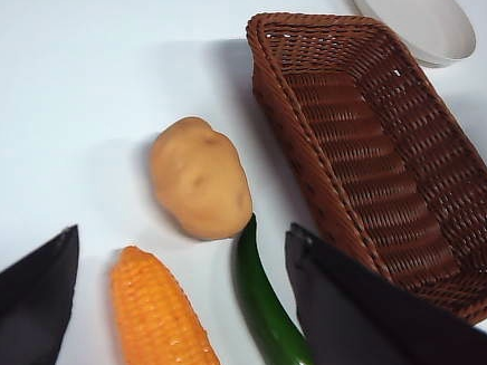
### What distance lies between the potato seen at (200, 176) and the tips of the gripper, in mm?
215 mm

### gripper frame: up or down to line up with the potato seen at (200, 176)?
down

